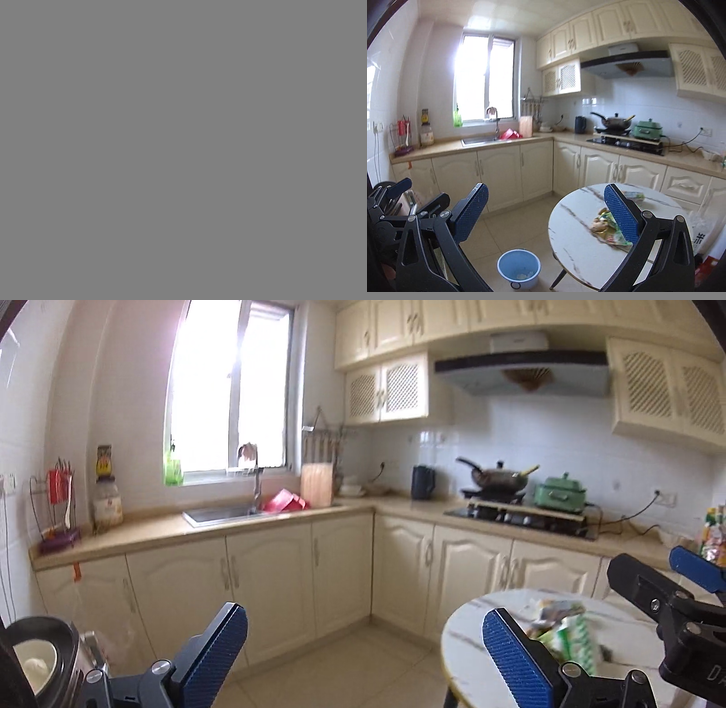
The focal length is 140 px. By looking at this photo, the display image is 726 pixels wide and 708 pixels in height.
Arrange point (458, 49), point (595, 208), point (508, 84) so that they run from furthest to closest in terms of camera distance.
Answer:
point (508, 84), point (458, 49), point (595, 208)

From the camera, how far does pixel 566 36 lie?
136.3 cm

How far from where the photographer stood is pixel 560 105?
86.11 inches

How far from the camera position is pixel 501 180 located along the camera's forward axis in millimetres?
1259

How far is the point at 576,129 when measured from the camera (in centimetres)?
179.9

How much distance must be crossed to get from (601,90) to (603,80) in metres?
0.131

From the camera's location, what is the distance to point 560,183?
1.577 m

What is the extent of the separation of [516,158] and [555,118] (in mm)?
1183

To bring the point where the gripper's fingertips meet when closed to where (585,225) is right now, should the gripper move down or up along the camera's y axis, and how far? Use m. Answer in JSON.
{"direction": "down", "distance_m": 0.213}

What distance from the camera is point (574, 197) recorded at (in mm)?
528

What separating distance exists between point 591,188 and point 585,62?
1.207 m

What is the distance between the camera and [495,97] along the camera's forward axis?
1794 mm

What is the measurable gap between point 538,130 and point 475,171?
121.5 centimetres

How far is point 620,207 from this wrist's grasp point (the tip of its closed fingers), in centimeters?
7.2

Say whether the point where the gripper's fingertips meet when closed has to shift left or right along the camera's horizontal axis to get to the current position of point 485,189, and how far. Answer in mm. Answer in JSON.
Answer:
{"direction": "left", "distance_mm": 48}

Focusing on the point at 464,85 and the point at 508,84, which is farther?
the point at 508,84

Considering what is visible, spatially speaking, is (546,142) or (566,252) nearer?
(566,252)

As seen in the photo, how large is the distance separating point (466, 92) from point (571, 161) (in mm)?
1575

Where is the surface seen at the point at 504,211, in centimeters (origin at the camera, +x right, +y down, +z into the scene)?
(-43.9, 71.5, 132.0)

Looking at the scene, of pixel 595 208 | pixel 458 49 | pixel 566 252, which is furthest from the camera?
pixel 458 49

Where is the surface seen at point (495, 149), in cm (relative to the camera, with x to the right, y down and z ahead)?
(-43.6, 4.3, 117.5)

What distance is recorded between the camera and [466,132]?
1455 millimetres

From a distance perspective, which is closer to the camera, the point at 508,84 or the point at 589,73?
the point at 589,73

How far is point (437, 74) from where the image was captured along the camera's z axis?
1.141 metres

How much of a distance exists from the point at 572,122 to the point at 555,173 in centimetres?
83.2

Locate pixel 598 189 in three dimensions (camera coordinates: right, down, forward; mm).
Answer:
(242, 204, 576)

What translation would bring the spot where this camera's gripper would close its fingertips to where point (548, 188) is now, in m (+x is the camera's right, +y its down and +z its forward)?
(0.043, 0.511, 1.538)
